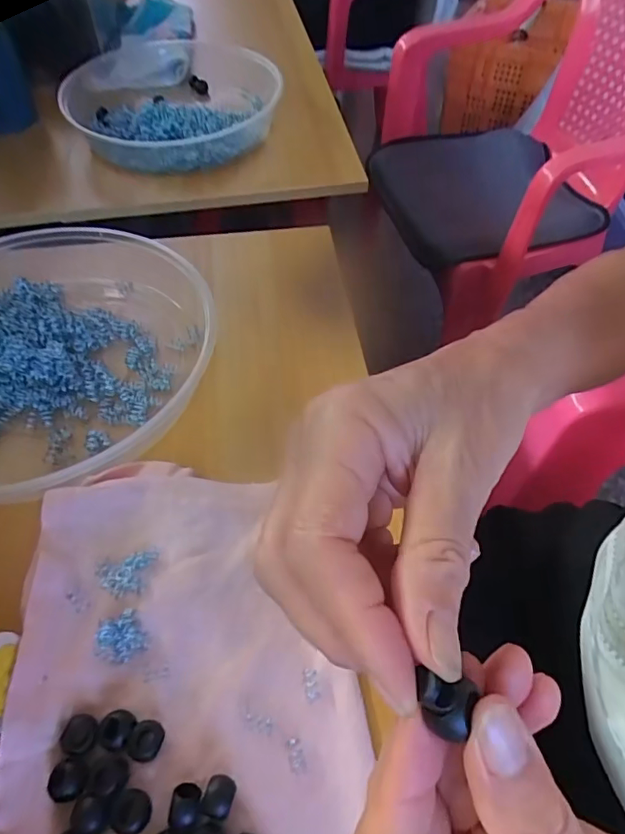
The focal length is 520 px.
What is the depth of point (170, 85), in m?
0.514
